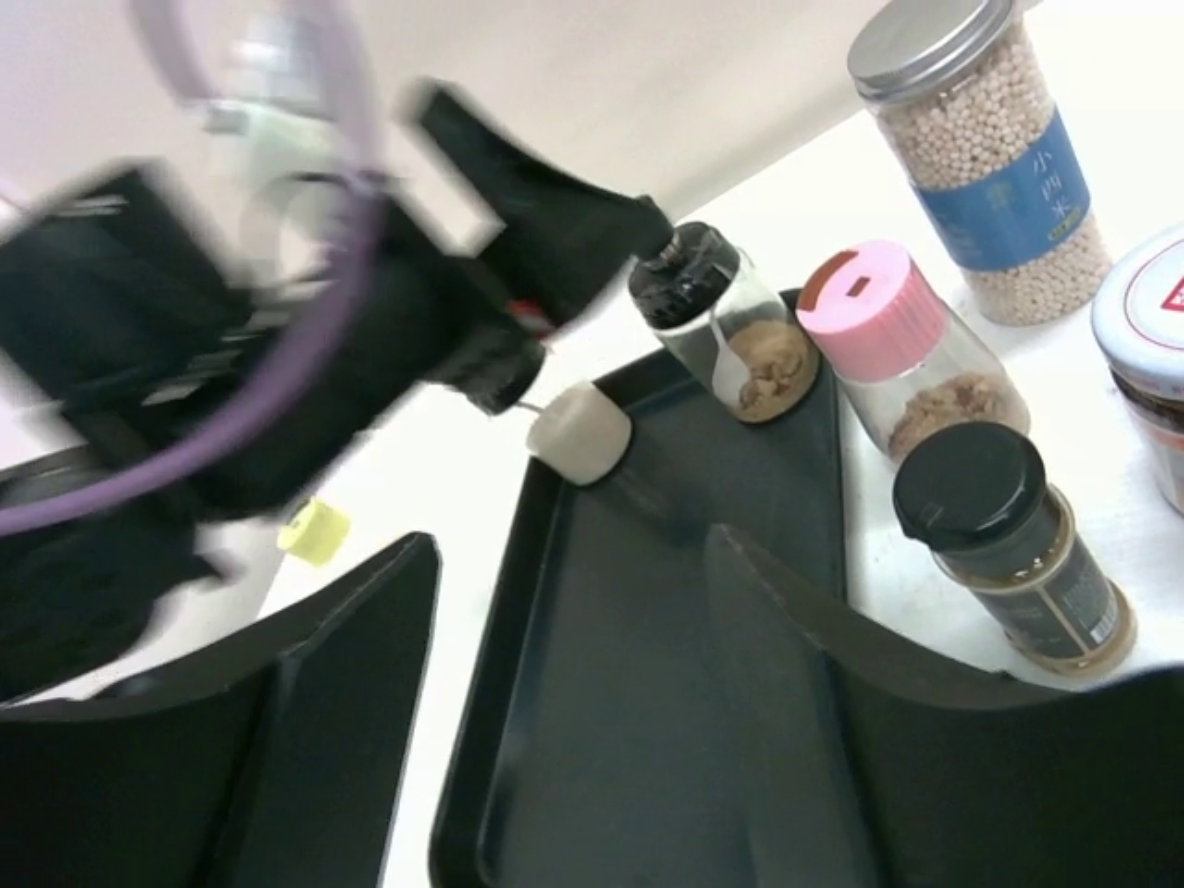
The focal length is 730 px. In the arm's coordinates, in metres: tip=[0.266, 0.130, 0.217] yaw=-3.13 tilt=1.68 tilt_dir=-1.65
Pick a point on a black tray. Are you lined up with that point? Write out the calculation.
Black tray: at (602, 776)
Going straight down, the gripper lands at: (967, 827)
Gap right in the image: about -0.161 m
Gap up in the image: about 0.065 m
Image right, in the arm's axes = (cos(yaw), sin(yaw)) = (cos(-3.13), sin(-3.13)) = (-1.000, -0.012)
Image up, in the arm's axes = (-sin(yaw), cos(yaw)) = (0.012, -1.000)
Move = gap right * image right + gap up * image up = -0.161 * (-1.000, -0.012) + 0.065 * (0.012, -1.000) = (0.162, -0.063) m
Goal = tip + move = (0.266, 0.130) + (0.162, -0.063) = (0.428, 0.067) m
Length of the move = sqrt(0.162^2 + (-0.063)^2) = 0.174 m
Lined up (within 0.02 m)? 0.174 >= 0.02, so no
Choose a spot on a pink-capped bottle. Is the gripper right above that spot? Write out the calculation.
Pink-capped bottle: at (918, 374)
Going straight down, the gripper lands at: (967, 827)
Gap right in the image: about 0.062 m, ignoring height (the point only appears left of the landing spot because of the viewpoint)
Gap up in the image: about 0.128 m
Image right, in the arm's axes = (cos(yaw), sin(yaw)) = (cos(-3.13), sin(-3.13)) = (-1.000, -0.012)
Image up, in the arm's axes = (-sin(yaw), cos(yaw)) = (0.012, -1.000)
Move = gap right * image right + gap up * image up = 0.062 * (-1.000, -0.012) + 0.128 * (0.012, -1.000) = (-0.060, -0.129) m
Goal = tip + move = (0.266, 0.130) + (-0.060, -0.129) = (0.206, 0.001) m
Length of the move = sqrt((-0.060)^2 + (-0.129)^2) = 0.142 m
Lined up (within 0.02 m)? 0.142 >= 0.02, so no
